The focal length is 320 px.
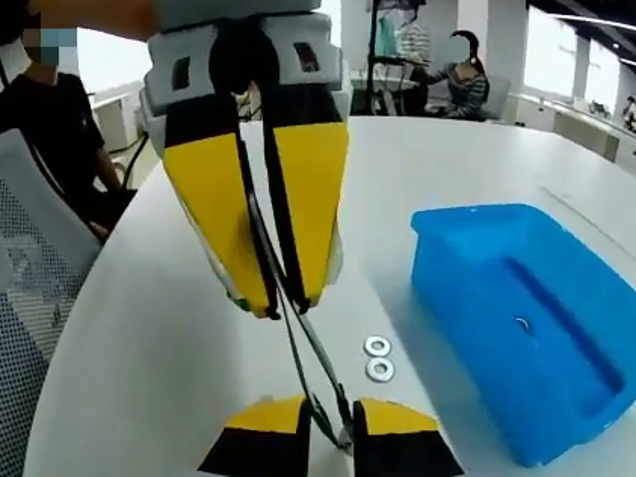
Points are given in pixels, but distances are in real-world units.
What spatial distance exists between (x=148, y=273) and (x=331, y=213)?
0.697 feet

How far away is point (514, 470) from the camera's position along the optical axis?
99mm

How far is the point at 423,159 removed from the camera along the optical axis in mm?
463

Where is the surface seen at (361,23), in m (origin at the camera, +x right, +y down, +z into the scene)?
(0.550, -2.940, 3.594)

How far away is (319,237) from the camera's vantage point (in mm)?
71

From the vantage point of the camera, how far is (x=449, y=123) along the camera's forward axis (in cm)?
74.0

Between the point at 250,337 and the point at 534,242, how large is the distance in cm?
22.4

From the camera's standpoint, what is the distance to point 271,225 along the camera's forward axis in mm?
292

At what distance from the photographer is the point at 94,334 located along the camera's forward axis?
0.173 m

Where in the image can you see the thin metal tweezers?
(287, 296)

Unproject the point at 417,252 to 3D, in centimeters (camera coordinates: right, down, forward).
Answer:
(6.5, 0.9, 20.0)

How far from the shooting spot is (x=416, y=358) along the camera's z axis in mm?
165

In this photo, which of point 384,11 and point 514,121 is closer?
point 384,11

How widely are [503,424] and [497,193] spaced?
0.318 metres

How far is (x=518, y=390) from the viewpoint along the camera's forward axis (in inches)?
4.34

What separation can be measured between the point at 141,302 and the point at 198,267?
2.14 inches

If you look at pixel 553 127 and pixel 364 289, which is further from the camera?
pixel 553 127

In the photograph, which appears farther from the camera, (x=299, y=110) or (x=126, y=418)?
(x=126, y=418)
